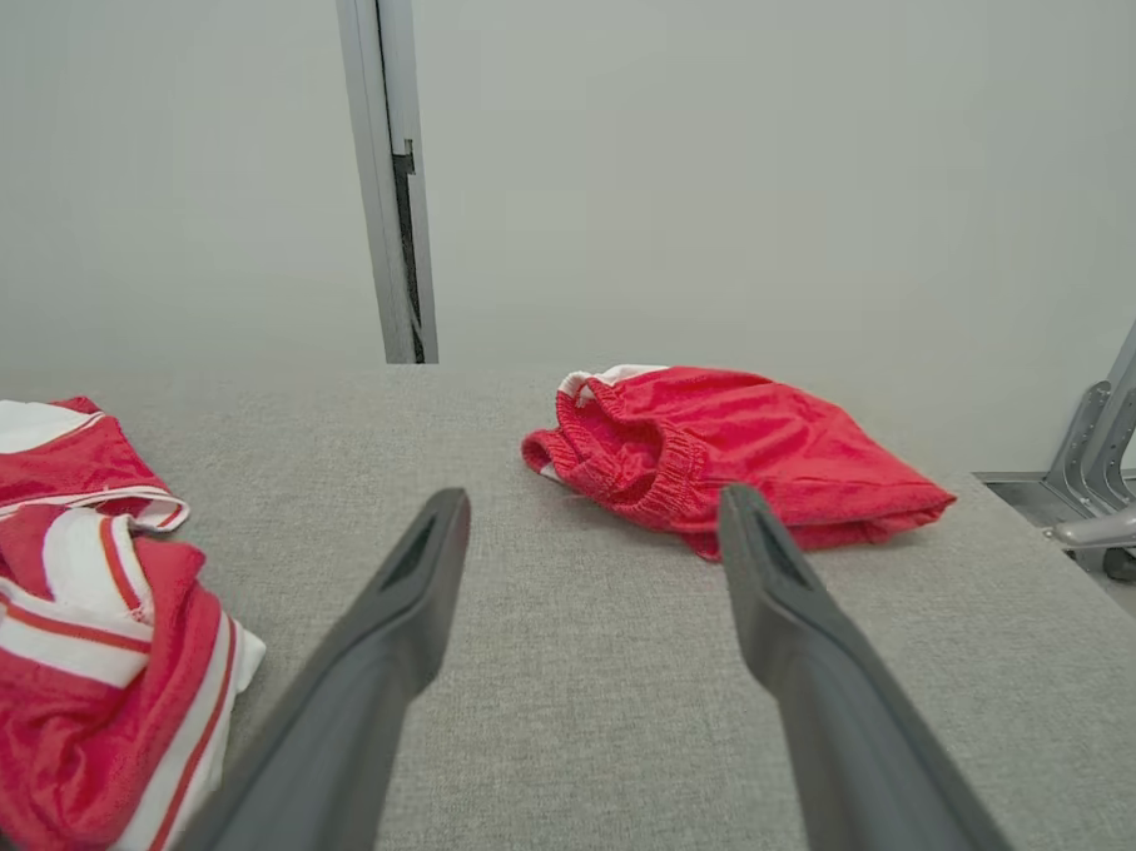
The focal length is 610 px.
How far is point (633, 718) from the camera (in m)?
0.216
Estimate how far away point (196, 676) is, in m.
0.178
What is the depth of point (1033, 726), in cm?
22.9
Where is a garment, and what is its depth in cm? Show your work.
Location: (671, 429)
Edges: (567, 378), (883, 540)
Span in pixels = √((883 - 567)² + (540 - 378)²) = 355 px
Real span ≈ 18.0 cm
Depth = focal length · real span / span in pixels = 610 · 18.0 / 355 = 30.9 cm
